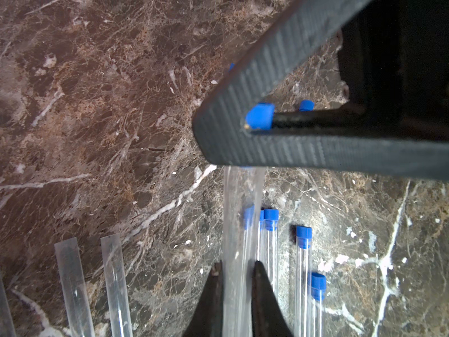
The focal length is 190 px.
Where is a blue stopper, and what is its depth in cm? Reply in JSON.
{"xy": [319, 282], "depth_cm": 18.2}
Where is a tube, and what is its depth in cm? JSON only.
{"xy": [111, 245], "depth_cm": 17.6}
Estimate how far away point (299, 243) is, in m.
0.19
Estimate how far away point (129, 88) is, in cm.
20.3
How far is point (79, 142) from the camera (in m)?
0.19
